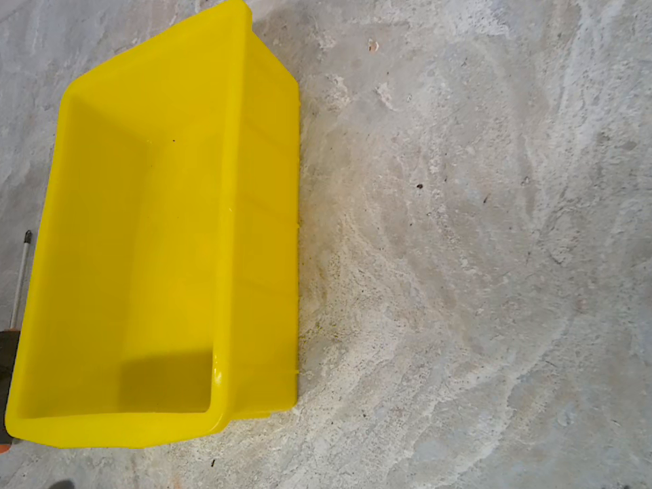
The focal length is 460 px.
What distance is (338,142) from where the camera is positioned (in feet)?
1.03

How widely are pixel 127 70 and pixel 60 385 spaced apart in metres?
0.22

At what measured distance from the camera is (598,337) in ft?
0.67

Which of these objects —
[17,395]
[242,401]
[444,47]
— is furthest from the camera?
[17,395]

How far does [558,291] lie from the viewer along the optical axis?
0.713ft

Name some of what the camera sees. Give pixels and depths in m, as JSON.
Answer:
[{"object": "yellow bin", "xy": [269, 215], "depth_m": 0.285}]

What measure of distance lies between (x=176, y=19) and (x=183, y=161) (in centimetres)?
15.3

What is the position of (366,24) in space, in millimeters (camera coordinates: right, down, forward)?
(30, -147, 326)

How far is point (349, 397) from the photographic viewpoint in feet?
0.87

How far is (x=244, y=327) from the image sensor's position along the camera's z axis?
0.25 meters

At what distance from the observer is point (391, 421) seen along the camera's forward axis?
247mm

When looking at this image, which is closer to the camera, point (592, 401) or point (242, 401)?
point (592, 401)

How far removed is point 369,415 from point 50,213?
266 mm

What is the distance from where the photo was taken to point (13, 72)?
0.61 meters

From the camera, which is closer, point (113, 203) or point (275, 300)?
point (275, 300)

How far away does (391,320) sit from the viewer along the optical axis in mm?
261

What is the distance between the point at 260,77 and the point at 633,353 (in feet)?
0.84

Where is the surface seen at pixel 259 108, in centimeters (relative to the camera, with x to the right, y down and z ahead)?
(-4.1, -8.0, 29.4)
